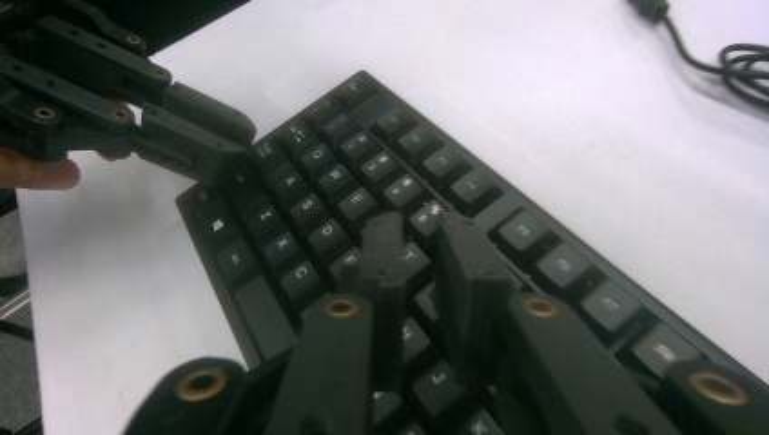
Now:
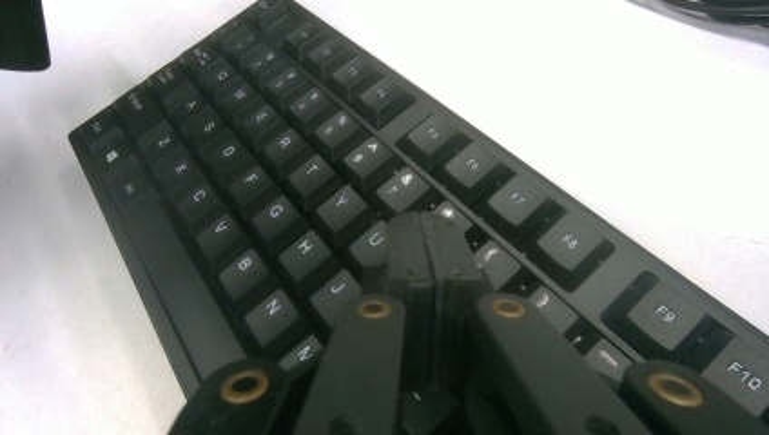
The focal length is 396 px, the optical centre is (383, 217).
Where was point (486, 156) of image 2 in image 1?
[578, 258]
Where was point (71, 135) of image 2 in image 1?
[178, 199]
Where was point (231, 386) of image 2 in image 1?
on the gripper
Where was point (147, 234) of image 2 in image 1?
[253, 305]
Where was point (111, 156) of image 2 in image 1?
[217, 225]
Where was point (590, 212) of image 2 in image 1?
[684, 323]
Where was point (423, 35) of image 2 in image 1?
[500, 117]
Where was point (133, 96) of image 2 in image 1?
[235, 168]
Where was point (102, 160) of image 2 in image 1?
[208, 228]
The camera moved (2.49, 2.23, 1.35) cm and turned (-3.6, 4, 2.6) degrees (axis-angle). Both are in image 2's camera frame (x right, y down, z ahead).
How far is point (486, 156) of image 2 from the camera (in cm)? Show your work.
Same point in image 1: (578, 258)
Lens distortion: small
Corrected for the turn = (578, 258) rotated by (3.6, -4, -2.6) degrees = (545, 224)
Parallax in y = 224 − 156 = 68 px
Pixels from centre = 224 − 217 = 7 px
Depth = (focal length × move down − pixels from centre × move ahead) ÷ parallax = (396 × 2.23 − 7 × 1.35) ÷ 68 = (883.08 − 9.45) ÷ 68 = 873.63 ÷ 68 = 12.8 cm
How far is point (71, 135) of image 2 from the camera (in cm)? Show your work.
Same point in image 1: (178, 199)
Lens distortion: small
Corrected for the turn = (178, 199) rotated by (3.6, -4, -2.6) degrees = (139, 183)
Parallax in x = 139 − 71 = 68 px
Pixels from centre = 139 − 383 = -244 px
Depth = (focal length × move right − pixels from centre × move ahead) ÷ parallax = (396 × 2.49 − (-244) × 1.35) ÷ 68 = (986.04 − (-329.4)) ÷ 68 = 1315.44 ÷ 68 = 19.3 cm
